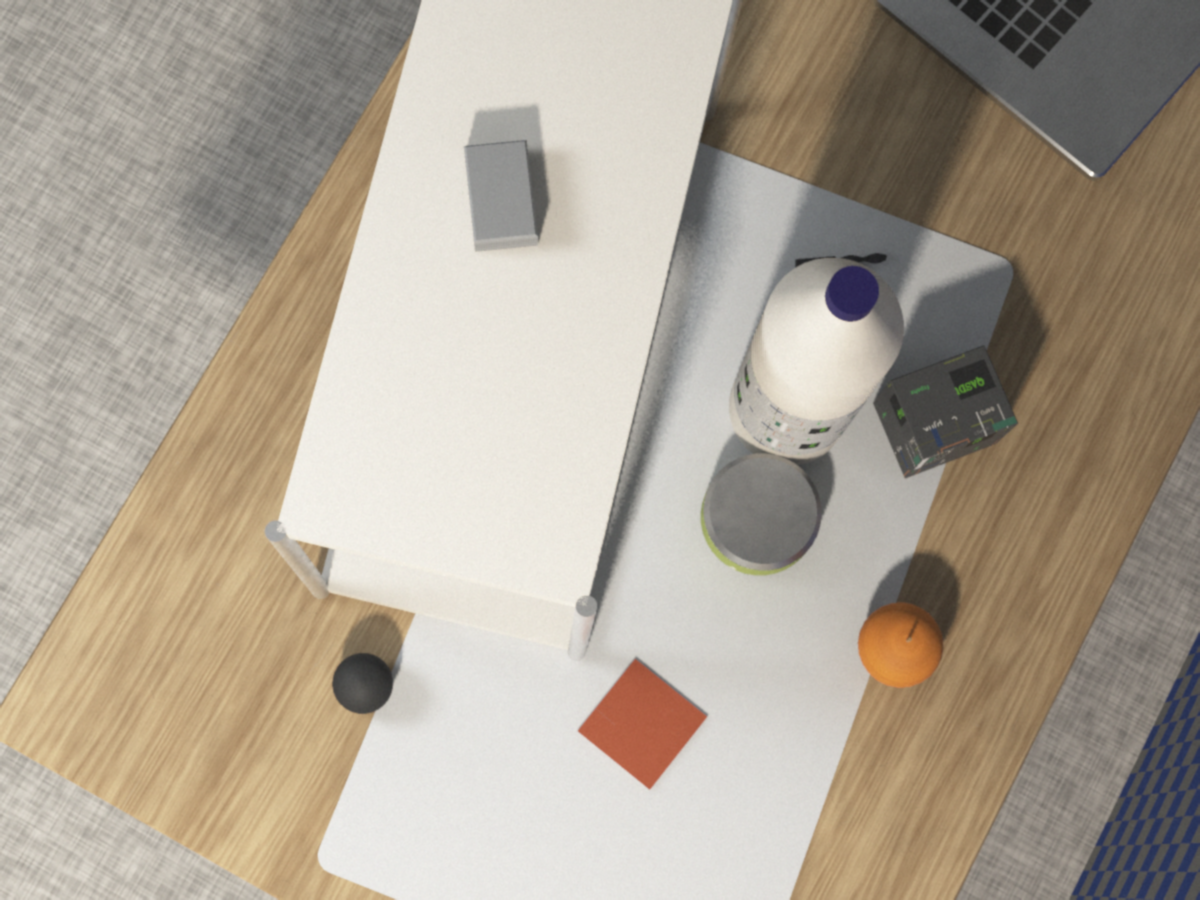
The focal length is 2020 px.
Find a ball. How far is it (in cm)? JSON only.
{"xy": [362, 683], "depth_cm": 139.7}
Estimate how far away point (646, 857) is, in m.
1.42
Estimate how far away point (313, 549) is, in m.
1.46
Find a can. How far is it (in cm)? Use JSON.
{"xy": [760, 514], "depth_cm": 143.8}
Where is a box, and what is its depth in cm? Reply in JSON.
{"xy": [944, 411], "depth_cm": 141.9}
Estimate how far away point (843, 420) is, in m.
1.35
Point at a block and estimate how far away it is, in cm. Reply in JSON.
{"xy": [500, 195], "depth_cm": 121.9}
